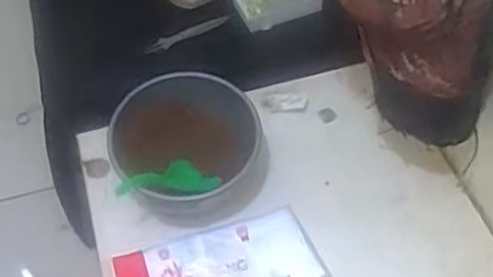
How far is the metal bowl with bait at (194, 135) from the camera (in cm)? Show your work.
Edges: (107, 145), (261, 145)
Physical size ≈ 21.0 cm
Size in pixels = 261 − 107 = 154 px
Focal length ≈ 660 px
Depth = focal length × physical size / size in pixels = 660 × 21.0 / 154 = 90.0 cm
